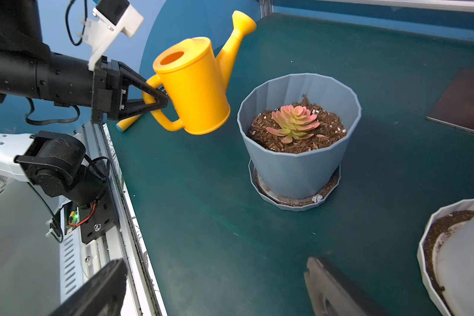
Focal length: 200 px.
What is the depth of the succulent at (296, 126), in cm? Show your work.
Physical size ≈ 5.7 cm
Edge pixels: (275, 111), (310, 136)
Size in pixels = sqrt((310 - 275)^2 + (136 - 111)^2) = 43 px
Distance from the camera = focal length * physical size / size in pixels = 200 * 5.7 / 43 = 26.5 cm
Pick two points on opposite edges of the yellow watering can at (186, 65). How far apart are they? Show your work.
Physical size ≈ 11.2 cm
Edge pixels: (157, 56), (229, 78)
Size in pixels = sqrt((229 - 157)^2 + (78 - 56)^2) = 75 px
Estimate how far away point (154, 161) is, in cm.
45.9
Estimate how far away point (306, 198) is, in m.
0.30
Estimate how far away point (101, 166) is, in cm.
48.6
